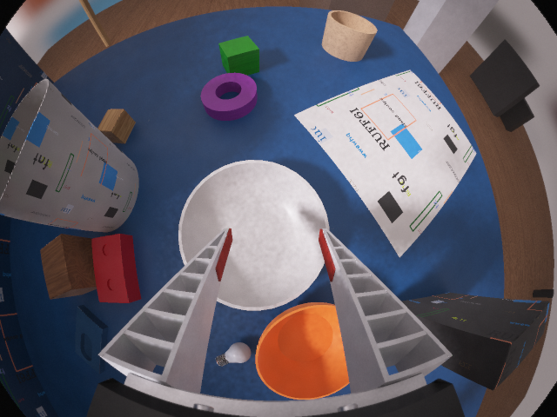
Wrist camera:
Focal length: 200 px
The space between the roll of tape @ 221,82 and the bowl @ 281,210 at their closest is 75mm.
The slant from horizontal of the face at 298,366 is 46°.
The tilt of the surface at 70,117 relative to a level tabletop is 89°.
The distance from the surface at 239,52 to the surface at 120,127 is 178mm.
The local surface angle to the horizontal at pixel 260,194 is 33°.
